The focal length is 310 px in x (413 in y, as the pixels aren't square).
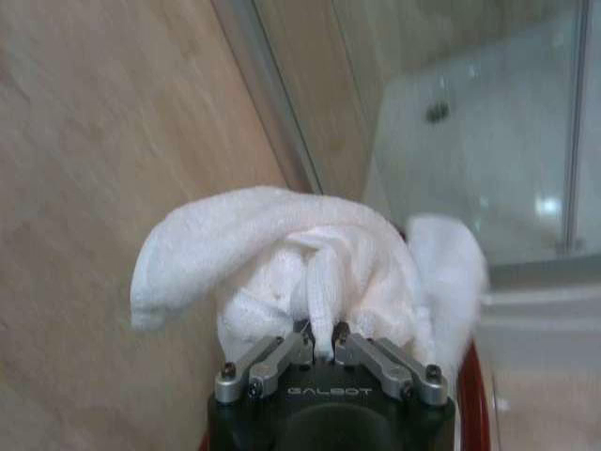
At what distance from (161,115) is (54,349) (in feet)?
0.510

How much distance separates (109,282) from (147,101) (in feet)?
0.379

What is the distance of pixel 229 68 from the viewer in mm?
348

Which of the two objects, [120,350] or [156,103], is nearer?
[120,350]

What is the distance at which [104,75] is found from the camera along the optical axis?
22.7cm

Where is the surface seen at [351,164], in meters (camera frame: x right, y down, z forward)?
(0.062, -0.068, 0.437)

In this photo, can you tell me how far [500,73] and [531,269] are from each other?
0.722 feet

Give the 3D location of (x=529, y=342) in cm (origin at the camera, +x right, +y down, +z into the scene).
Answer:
(33.5, 12.9, 46.5)

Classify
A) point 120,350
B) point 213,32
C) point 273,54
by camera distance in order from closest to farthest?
1. point 120,350
2. point 213,32
3. point 273,54

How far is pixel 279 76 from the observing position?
0.380 m

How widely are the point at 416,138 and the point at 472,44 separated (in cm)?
10.0

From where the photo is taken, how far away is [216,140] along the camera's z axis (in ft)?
1.054

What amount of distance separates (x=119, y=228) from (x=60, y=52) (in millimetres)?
95

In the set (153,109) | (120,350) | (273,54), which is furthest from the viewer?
(273,54)

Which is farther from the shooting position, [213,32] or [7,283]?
[213,32]

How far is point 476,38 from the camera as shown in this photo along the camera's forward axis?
32.2 cm

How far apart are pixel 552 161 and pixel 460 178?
0.099 meters

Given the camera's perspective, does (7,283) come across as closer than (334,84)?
Yes

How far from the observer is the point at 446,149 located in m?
0.390

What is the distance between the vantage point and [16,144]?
0.180 metres

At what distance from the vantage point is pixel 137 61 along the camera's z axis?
25.1 centimetres

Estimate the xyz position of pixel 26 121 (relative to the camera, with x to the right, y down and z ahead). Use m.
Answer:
(-0.171, -0.049, 0.185)

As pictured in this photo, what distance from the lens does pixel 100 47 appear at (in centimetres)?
22.6
